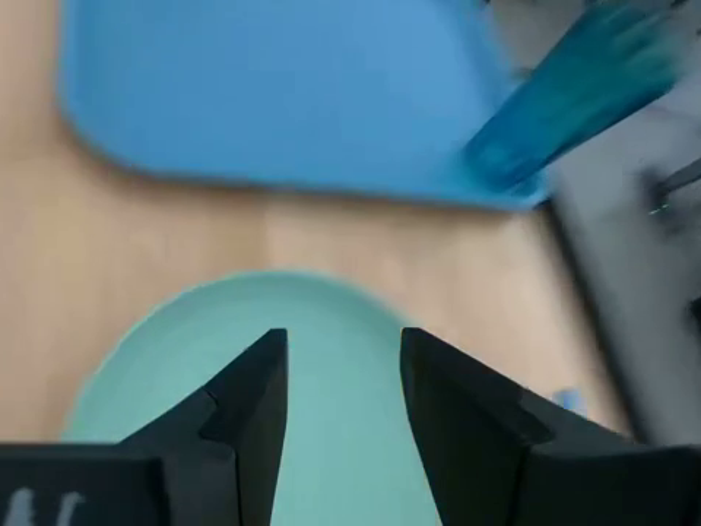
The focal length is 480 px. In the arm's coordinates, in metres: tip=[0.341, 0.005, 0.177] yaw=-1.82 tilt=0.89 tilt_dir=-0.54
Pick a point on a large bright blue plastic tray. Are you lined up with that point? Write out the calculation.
Large bright blue plastic tray: pixel (319, 95)
Going straight down, the gripper lands at: (206, 442)
Offset right in the image ≈ 0.071 m
Offset up in the image ≈ 0.286 m
Image right, in the arm's axes = (cos(yaw), sin(yaw)) = (cos(-1.82), sin(-1.82)) = (-0.247, -0.969)
Image up, in the arm's axes = (-sin(yaw), cos(yaw)) = (0.969, -0.247)
Move = offset right × image right + offset up × image up = 0.071 × (-0.247, -0.969) + 0.286 × (0.969, -0.247) = (0.260, -0.139) m
New position = tip + move = (0.341, 0.005) + (0.260, -0.139) = (0.601, -0.134) m
Length of the move = √(0.260² + (-0.139)²) = 0.295 m
Lined up (within 0.02 m)? 0.295 ≥ 0.02, so no
